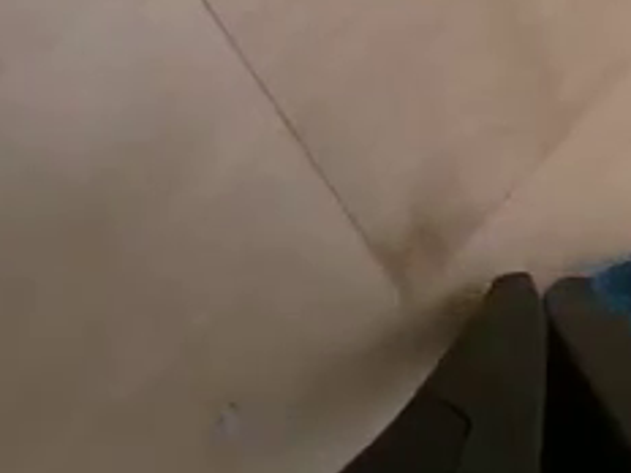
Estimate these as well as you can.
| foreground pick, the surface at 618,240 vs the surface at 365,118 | the surface at 365,118 |
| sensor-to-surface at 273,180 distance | 89mm |
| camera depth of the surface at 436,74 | 98mm |
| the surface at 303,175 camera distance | 91mm |
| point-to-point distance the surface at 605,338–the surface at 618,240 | 38mm |
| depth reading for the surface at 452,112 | 99mm |
